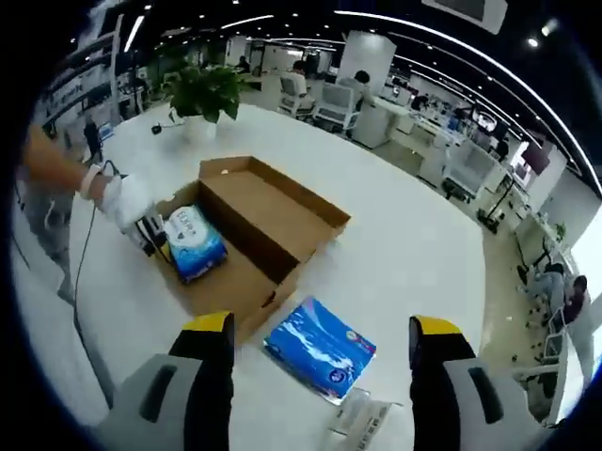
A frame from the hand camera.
what depth is the bright blue packet located at (320, 346) at
(Unit: mm)
226 mm

the depth at the desk located at (414, 254), in mm?
463 mm

what depth is the spot at (445, 91) at
(Unit: mm)
3435 mm

Could you check if the spot at (383, 330) is closer to the camera than 560 mm?
yes

How far off is the spot at (300, 234) from whoever took this picture, in mm?
340 mm

Please determine how far apart the spot at (324, 381) and the bright blue packet located at (320, 346) are. (Unit: mm)
50 mm

